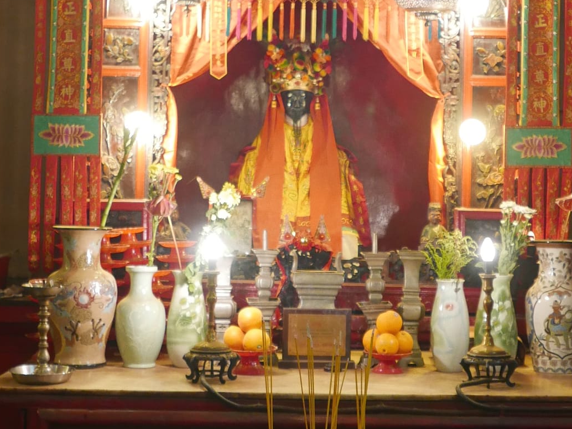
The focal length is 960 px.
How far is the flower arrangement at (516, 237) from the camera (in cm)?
402.7
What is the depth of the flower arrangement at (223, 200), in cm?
425.4
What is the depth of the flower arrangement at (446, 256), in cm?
401.6
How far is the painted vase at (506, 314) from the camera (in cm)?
380.3
